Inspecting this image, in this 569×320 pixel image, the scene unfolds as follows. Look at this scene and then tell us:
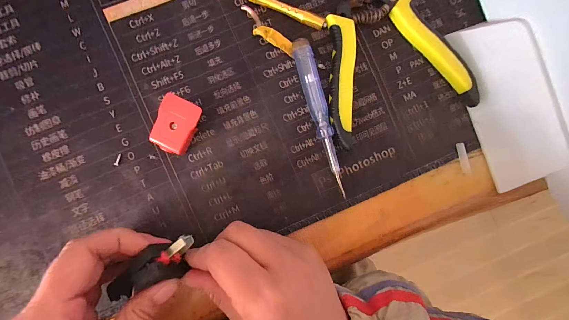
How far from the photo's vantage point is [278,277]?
15.4cm

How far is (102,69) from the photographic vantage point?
205 mm

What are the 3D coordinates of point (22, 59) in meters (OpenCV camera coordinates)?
(-0.199, -0.076, 0.202)

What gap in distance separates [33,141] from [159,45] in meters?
0.118

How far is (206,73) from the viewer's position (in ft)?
0.689

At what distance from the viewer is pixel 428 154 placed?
0.719ft

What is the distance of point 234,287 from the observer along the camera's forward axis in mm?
152

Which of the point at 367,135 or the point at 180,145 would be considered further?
the point at 367,135

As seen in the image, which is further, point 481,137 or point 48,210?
point 481,137

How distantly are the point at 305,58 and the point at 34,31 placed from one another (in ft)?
0.683

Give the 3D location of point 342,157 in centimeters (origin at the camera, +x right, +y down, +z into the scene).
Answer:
(4.7, -0.2, 21.6)

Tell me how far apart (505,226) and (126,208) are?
1.264 metres

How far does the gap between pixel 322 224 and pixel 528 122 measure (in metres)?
0.169

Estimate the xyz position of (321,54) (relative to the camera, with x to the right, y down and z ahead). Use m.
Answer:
(0.030, -0.085, 0.215)

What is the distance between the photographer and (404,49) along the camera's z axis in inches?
8.52

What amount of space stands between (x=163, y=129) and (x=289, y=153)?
0.313ft

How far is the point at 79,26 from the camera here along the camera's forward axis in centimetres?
20.5

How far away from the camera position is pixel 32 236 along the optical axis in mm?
198

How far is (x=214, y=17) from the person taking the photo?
212 mm

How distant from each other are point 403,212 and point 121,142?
9.09 inches
